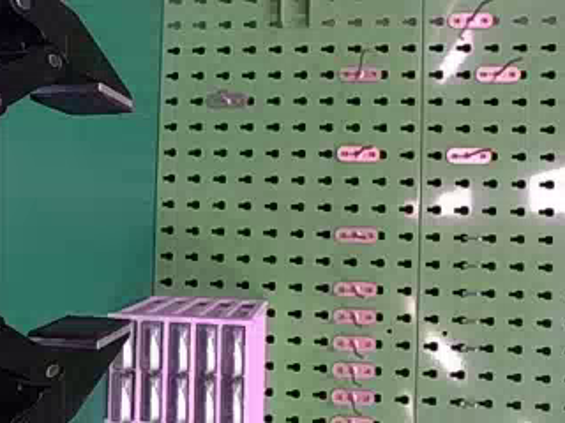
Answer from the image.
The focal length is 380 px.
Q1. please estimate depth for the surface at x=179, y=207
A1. ~0.731 m

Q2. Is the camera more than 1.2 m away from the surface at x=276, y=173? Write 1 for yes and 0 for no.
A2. 0

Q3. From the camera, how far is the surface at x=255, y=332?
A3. ~0.608 m

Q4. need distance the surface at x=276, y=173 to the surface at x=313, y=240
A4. ~0.142 m

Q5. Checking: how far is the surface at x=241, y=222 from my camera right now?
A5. ~0.718 m

